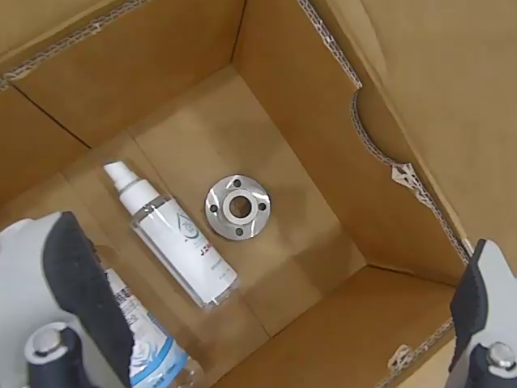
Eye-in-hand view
The spray at pixel (177,247) has a width of 38 millimetres.
The z-distance from the camera to the bottle at pixel (156,360) is 270 millimetres.
The object referred to as the spray at pixel (177,247) is roughly 136 millimetres long.
The width of the flange at pixel (238,206) is 56 millimetres.
The camera is separated from the spray at pixel (177,247) by 298 millimetres.
